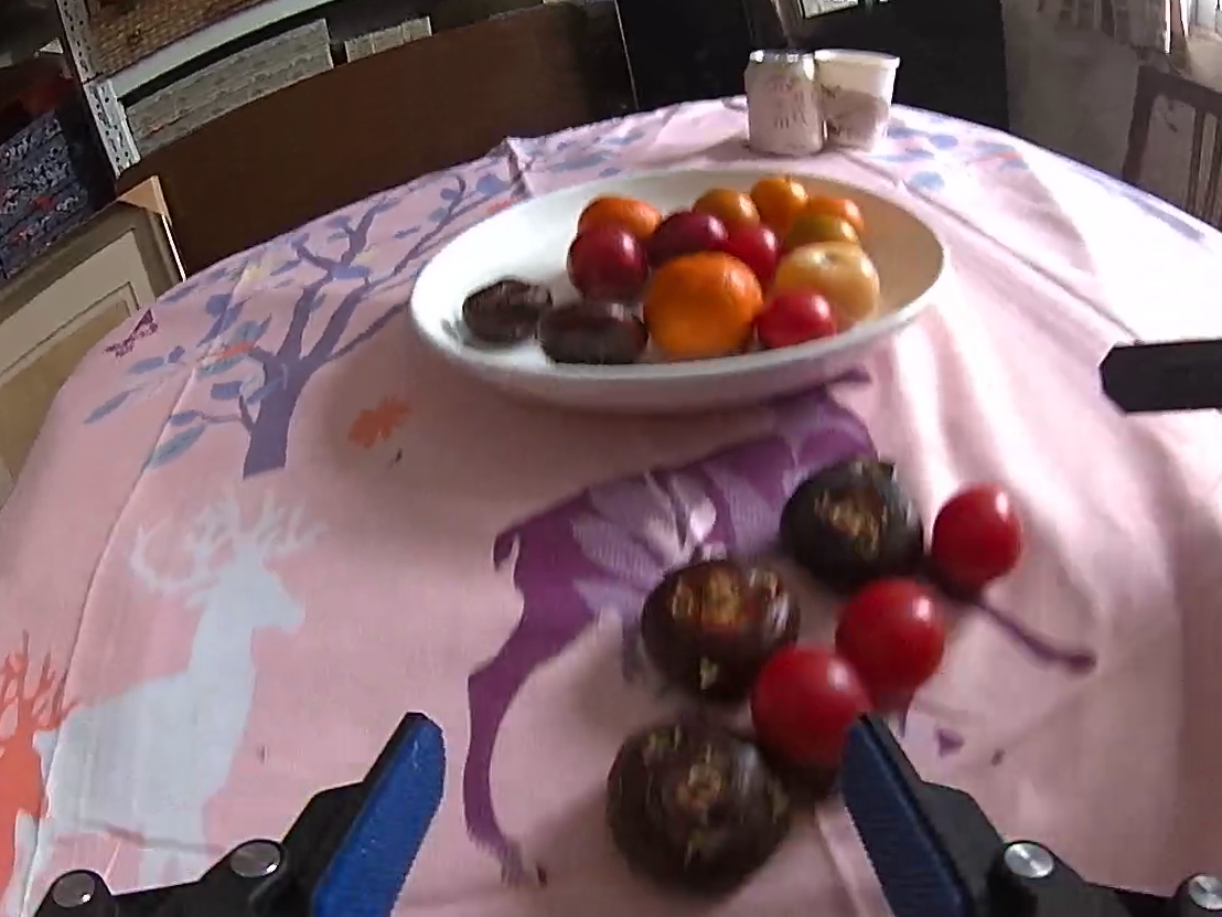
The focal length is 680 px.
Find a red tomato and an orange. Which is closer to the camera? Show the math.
Red tomato: pixel (806, 701), depth ≈ 14.7 cm
Orange: pixel (703, 302), depth ≈ 24.2 cm
Comparison: 14.7 < 24.2
Closer to the camera: red tomato
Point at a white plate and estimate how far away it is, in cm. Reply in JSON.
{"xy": [525, 242], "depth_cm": 36.0}
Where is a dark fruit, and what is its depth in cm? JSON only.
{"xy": [696, 804], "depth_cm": 13.6}
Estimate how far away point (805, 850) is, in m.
0.146
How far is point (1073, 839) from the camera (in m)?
0.132
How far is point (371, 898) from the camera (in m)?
0.079
